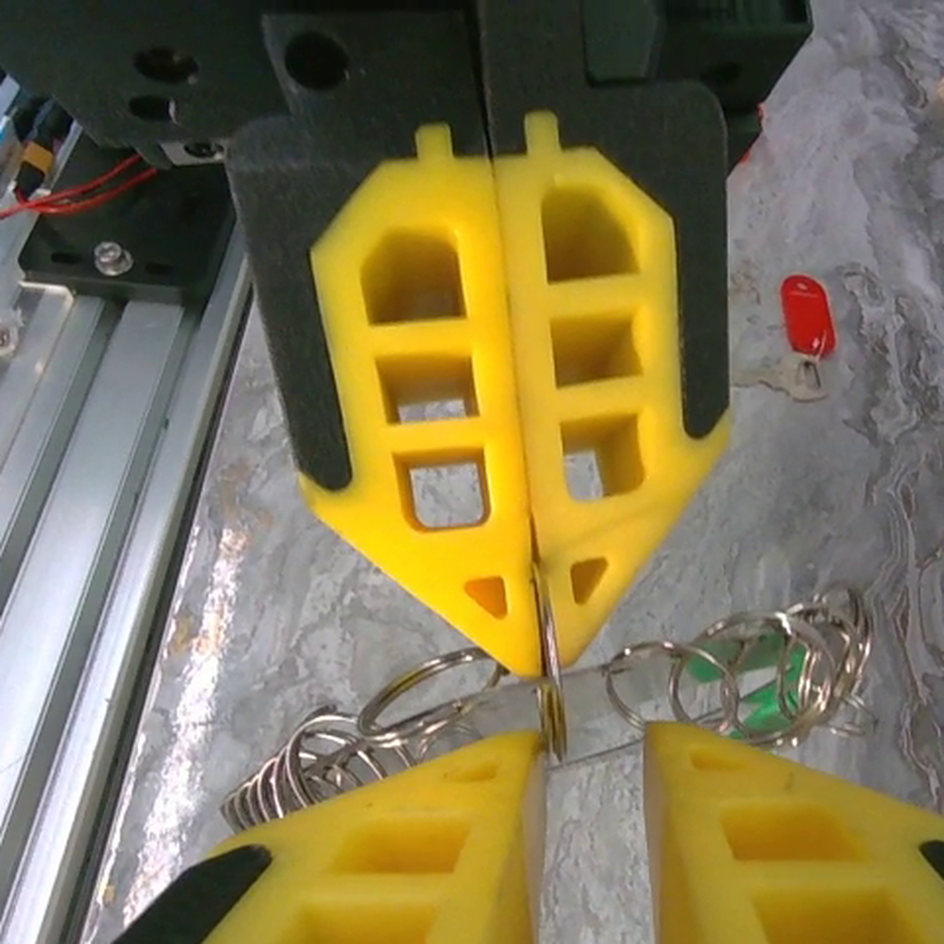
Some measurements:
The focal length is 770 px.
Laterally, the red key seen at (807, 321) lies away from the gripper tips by 10.1 centimeters right.
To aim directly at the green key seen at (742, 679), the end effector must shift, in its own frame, down.
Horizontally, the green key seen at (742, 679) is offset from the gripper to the right.
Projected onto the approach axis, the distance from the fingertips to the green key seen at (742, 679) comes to 14.1 centimeters.
